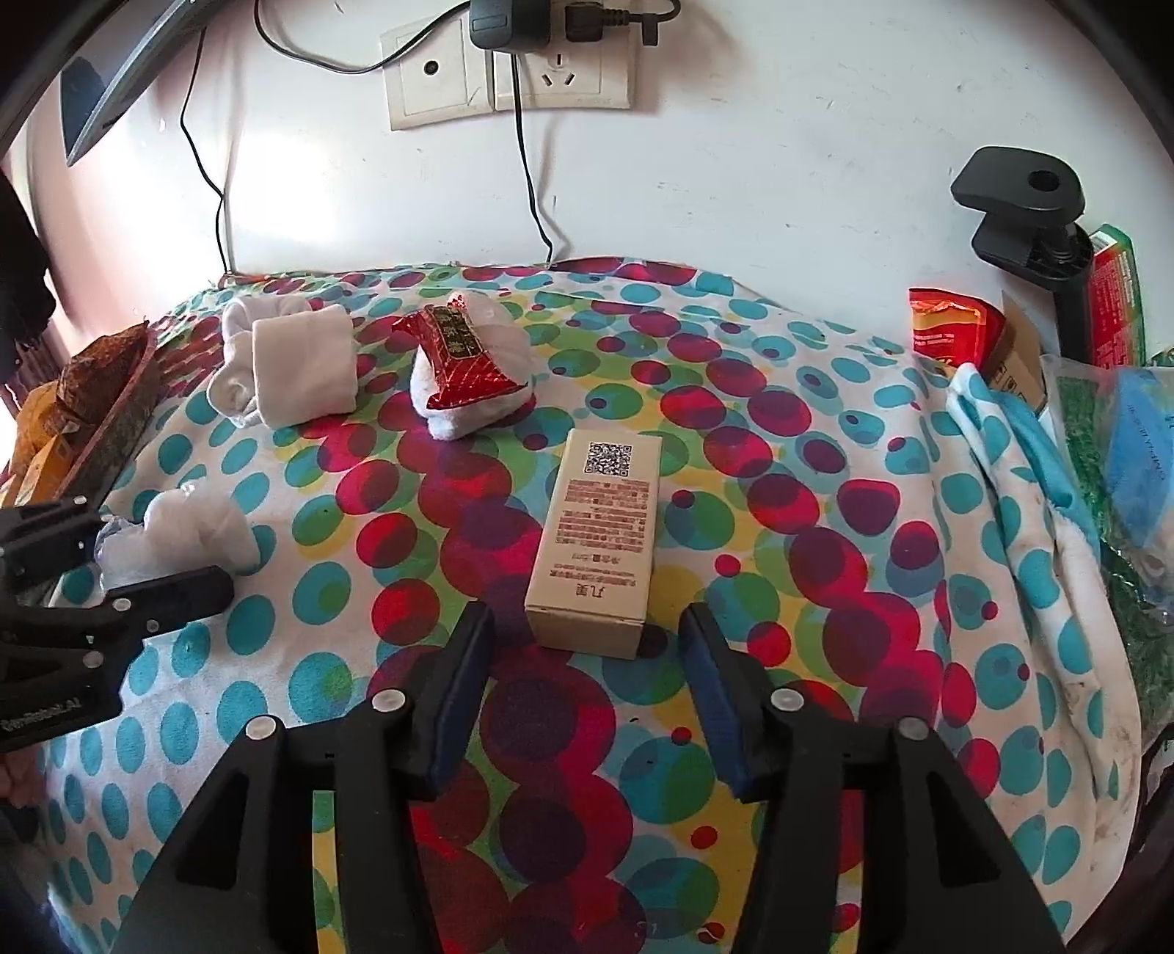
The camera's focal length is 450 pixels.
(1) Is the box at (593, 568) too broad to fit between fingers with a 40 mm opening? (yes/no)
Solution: no
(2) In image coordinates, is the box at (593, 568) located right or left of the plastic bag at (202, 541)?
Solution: right
